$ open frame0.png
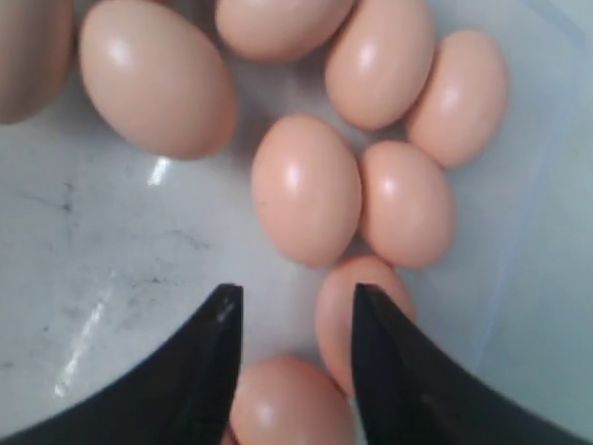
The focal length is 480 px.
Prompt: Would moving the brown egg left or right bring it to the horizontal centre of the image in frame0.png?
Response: left

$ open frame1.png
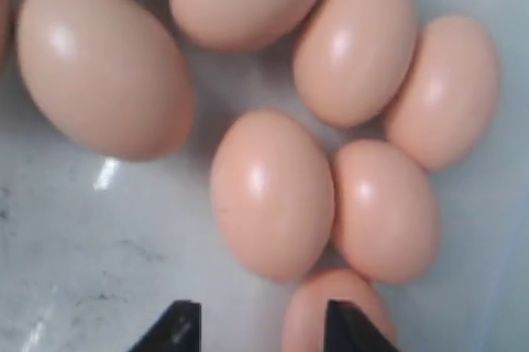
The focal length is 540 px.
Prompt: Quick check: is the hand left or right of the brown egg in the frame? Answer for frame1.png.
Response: left

